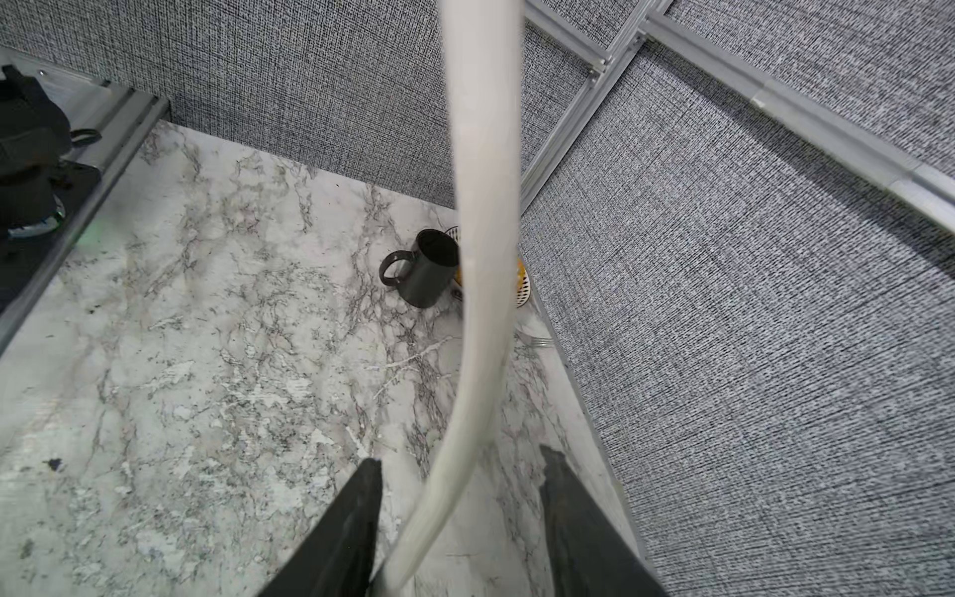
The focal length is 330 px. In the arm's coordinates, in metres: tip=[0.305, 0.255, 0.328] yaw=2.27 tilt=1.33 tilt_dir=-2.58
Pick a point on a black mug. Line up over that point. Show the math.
Black mug: pixel (423, 278)
Going straight down, the gripper lands: below the picture
Error right in the picture ≈ 0.054 m
Error up in the picture ≈ 0.357 m
Picture right, in the arm's axes = (cos(yaw), sin(yaw)) = (cos(2.27), sin(2.27)) = (-0.644, 0.765)
Picture up, in the arm's axes = (-sin(yaw), cos(yaw)) = (-0.765, -0.644)
Move = error right × picture right + error up × picture up = 0.054 × (-0.644, 0.765) + 0.357 × (-0.765, -0.644) = (-0.308, -0.189) m
New position = tip + move = (0.305, 0.255) + (-0.308, -0.189) = (-0.003, 0.066) m
Length of the move = √((-0.308)² + (-0.189)²) = 0.361 m
Lined up before the move (within 0.02 m)? 0.361 ≥ 0.02, so no
